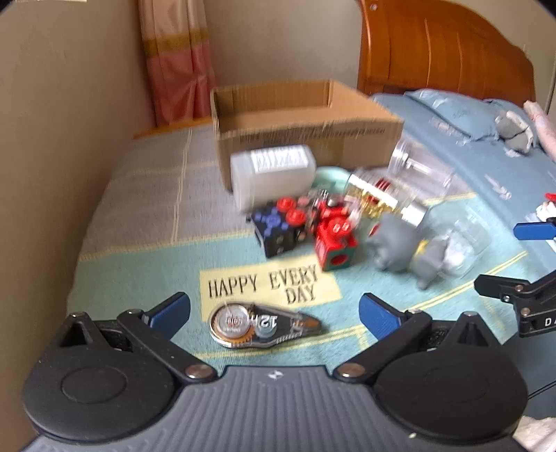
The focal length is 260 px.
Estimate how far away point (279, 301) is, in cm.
21.3
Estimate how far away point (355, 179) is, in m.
0.274
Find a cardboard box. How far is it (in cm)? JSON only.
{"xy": [346, 129], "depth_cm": 29.3}
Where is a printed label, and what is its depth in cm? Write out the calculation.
Pixel: (296, 283)
Edges: (201, 295), (334, 277)
Span in the image = √((334 - 201)² + (295 - 277)²) = 134 px
True span ≈ 12.0 cm
Depth = focal length × true span / span in the image = 260 × 12.0 / 134 = 23.3 cm
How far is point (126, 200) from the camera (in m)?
0.307
